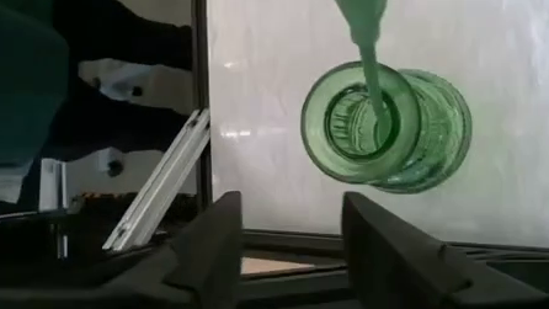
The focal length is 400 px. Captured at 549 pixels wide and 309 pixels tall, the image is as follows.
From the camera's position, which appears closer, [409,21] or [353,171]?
[353,171]

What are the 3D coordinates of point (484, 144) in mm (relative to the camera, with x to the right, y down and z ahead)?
(134, -6, 260)

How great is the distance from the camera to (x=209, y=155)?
36.6 centimetres

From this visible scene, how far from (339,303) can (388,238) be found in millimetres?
124

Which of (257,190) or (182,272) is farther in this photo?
(257,190)

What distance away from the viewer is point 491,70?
257 mm

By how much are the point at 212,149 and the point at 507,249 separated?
0.240m

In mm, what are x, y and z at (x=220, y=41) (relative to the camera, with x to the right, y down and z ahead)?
(-50, -104, 360)

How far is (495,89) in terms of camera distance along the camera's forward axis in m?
0.256

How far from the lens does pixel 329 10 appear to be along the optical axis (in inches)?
12.16

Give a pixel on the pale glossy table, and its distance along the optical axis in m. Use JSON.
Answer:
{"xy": [545, 31], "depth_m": 0.242}

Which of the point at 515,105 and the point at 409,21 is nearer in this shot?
the point at 515,105

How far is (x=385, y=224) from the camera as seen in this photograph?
8.5cm

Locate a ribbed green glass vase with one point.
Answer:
(385, 127)

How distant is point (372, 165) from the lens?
0.167m

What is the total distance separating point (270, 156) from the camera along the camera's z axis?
33.8cm

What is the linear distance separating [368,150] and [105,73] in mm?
1589

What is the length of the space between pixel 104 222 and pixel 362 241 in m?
0.393

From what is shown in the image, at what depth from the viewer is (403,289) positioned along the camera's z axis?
72mm
